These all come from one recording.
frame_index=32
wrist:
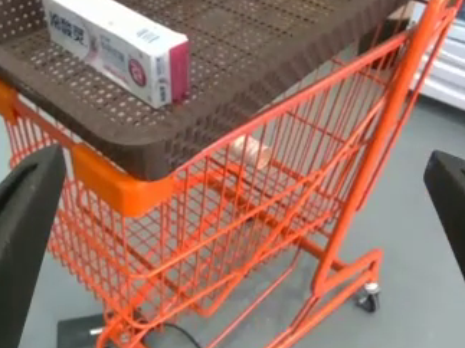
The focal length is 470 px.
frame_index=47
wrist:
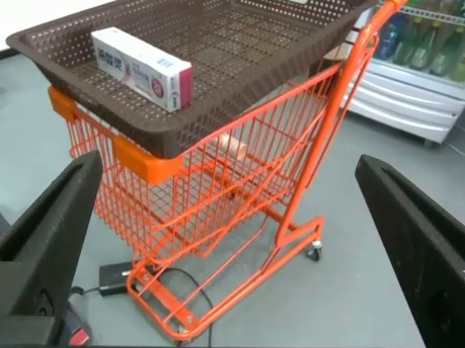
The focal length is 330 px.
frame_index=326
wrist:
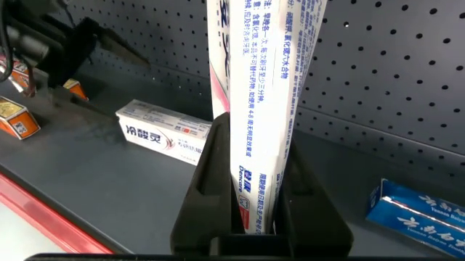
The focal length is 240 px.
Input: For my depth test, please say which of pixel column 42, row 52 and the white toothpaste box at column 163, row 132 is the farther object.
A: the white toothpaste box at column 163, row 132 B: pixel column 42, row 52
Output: A
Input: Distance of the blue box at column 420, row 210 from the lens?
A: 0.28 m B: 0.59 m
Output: A
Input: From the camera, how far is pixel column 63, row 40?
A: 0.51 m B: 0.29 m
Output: B
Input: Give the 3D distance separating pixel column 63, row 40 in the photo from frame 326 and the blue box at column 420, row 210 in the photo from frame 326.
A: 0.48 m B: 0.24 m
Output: A
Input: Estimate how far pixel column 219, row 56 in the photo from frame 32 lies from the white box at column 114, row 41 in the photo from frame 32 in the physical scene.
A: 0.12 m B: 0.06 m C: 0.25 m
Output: A
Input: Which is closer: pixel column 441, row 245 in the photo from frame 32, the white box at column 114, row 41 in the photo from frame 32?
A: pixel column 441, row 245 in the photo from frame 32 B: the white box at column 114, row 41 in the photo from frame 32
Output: B
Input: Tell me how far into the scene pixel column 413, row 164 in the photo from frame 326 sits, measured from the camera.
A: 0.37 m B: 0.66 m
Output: A
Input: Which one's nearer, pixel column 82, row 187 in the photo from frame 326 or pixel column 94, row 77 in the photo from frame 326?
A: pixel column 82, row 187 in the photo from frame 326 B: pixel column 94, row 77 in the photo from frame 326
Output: A
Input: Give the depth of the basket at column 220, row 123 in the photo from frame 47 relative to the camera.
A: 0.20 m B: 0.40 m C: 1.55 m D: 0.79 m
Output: B
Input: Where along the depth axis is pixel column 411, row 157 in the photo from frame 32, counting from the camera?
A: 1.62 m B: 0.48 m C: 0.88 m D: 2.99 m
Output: A
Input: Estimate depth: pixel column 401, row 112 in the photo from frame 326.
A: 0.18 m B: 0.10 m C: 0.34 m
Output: C
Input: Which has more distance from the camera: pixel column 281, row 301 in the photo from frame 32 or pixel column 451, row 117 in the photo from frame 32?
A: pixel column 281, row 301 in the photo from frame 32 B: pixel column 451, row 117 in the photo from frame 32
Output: B
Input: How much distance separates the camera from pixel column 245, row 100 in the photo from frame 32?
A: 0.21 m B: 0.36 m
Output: B
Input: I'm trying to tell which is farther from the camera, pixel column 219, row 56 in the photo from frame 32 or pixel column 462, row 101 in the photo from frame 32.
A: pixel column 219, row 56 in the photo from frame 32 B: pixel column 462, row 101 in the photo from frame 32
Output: B
